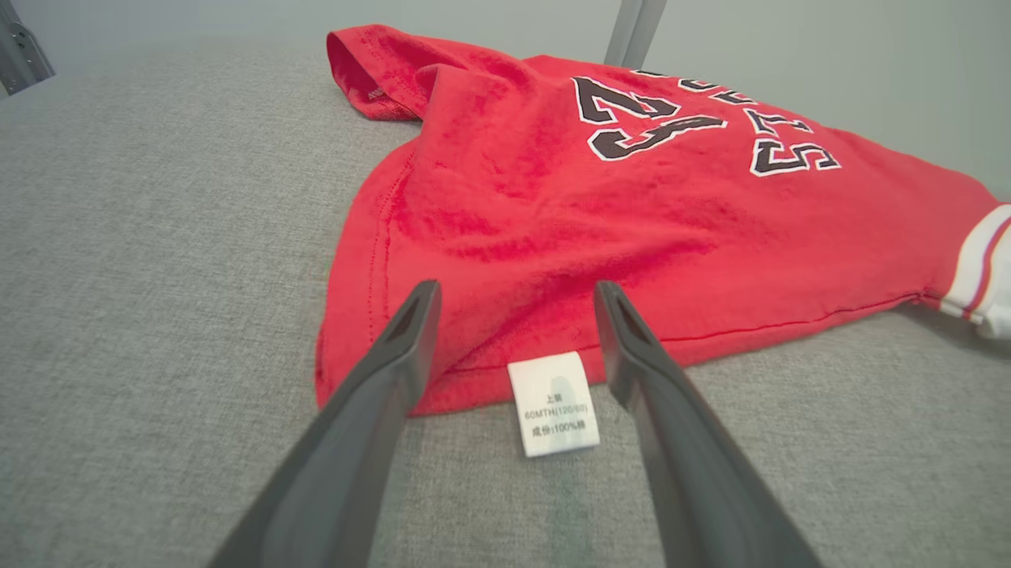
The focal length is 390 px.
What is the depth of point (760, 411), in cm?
14.4
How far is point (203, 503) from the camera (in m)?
0.102
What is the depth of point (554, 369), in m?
0.134
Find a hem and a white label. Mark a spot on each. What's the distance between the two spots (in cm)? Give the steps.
Hem: at (474, 387), depth ≈ 13.2 cm
White label: at (553, 406), depth ≈ 12.6 cm
Difference in the image plane ≈ 2.7 cm
Depth difference = 13.2 - 12.6 = 0.6 cm
Distance = sqrt(difference in the image plane^2 + depth difference^2) = sqrt(2.7^2 + 0.6^2) = 2.8 cm
